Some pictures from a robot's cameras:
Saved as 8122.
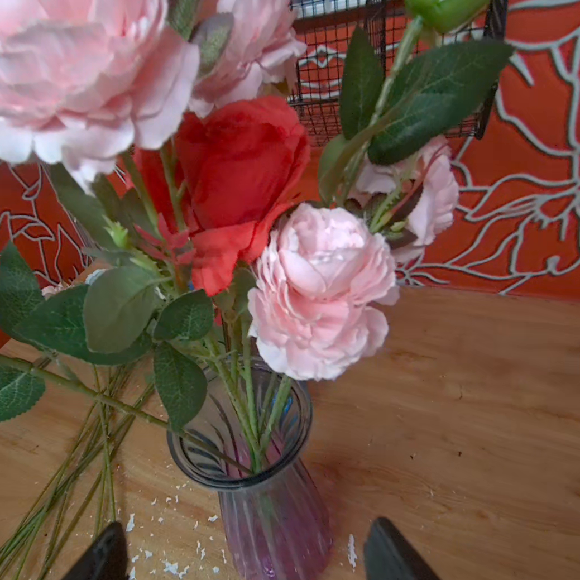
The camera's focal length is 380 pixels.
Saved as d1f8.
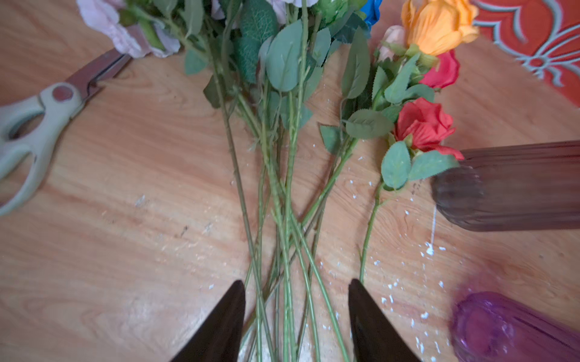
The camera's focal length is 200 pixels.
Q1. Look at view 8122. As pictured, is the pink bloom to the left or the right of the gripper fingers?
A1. Left.

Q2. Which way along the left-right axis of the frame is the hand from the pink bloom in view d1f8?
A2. Right.

